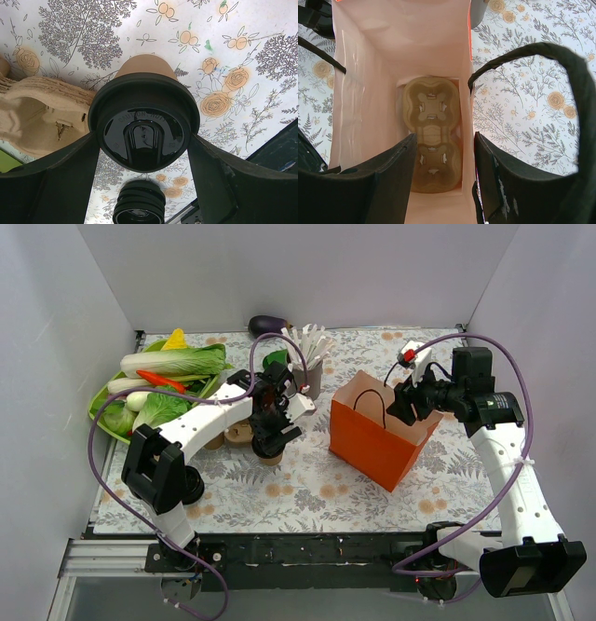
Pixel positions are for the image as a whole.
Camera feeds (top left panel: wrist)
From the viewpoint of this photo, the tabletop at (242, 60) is 8 in away.
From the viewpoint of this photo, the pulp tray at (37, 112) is 8 in away.
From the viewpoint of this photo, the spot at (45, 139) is 9 in away.
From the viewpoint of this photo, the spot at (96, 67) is 8 in away.
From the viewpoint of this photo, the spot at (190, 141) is 5 in away.
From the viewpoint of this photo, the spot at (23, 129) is 8 in away.
